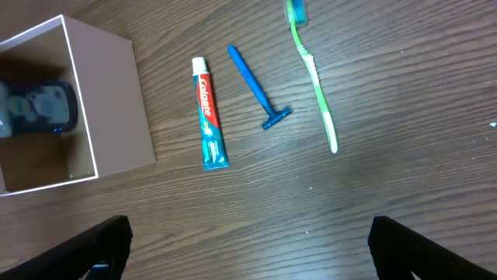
If the container located at 116,101 were slid sideways to the farther side edge of the photo, which edge would it reach, right or left?
right
Suppose the image is cut down the middle and the two halves trade places. Would the part of the container located at 116,101 then sit in the right-hand half?
yes
